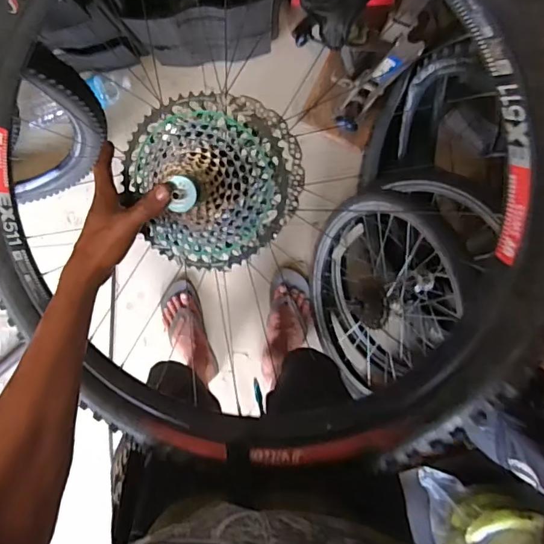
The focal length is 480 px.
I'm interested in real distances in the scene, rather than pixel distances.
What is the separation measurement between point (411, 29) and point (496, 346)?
0.762 metres

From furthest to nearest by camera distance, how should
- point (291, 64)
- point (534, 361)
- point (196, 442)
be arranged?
1. point (291, 64)
2. point (196, 442)
3. point (534, 361)

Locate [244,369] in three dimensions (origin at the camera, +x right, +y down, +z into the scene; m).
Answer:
(-0.085, 0.241, 1.329)

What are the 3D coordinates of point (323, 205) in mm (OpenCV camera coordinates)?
(125, -185, 1300)

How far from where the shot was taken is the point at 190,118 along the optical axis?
19.61 inches

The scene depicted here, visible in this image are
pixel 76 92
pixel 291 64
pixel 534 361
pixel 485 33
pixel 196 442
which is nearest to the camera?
pixel 485 33

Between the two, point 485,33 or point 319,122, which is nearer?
point 485,33

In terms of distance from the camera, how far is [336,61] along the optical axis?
1163 mm

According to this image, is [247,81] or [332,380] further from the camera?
[247,81]

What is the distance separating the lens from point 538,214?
1.566 feet

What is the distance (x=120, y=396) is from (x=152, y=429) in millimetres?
58

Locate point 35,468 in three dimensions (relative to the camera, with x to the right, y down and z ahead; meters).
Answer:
(-0.194, 0.156, 0.397)

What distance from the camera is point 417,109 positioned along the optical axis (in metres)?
1.105

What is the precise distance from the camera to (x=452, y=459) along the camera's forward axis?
1.035 metres

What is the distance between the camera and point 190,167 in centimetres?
48.4

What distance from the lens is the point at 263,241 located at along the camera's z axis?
21.05 inches

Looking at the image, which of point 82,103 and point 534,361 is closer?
point 534,361

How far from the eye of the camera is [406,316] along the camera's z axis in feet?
3.873

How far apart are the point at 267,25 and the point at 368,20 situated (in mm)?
269

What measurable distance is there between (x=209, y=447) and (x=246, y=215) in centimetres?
30.2

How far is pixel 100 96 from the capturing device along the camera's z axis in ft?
3.911

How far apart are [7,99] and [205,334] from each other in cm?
87.7

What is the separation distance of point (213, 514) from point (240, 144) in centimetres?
32.8
